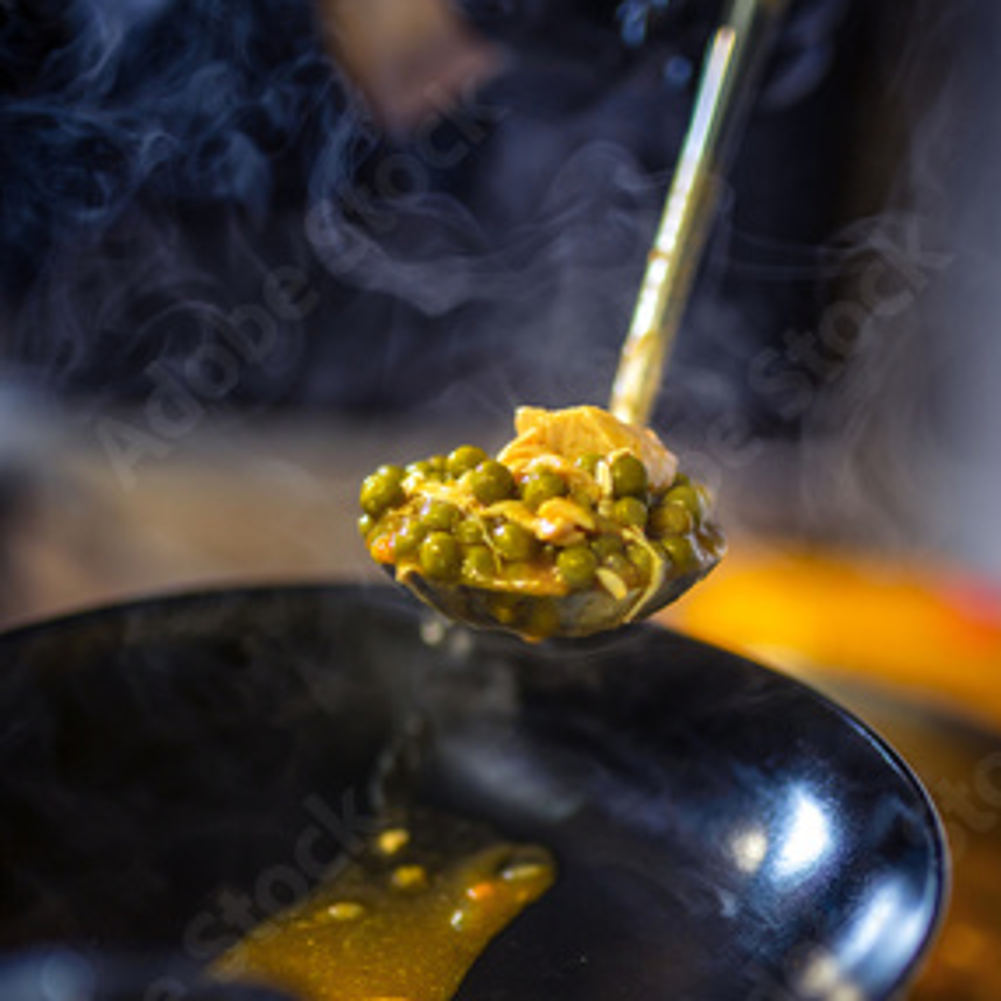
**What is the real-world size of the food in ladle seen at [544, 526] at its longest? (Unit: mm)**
93 mm

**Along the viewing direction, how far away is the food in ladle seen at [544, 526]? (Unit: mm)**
540 mm

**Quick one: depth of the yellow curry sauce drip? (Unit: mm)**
552 mm

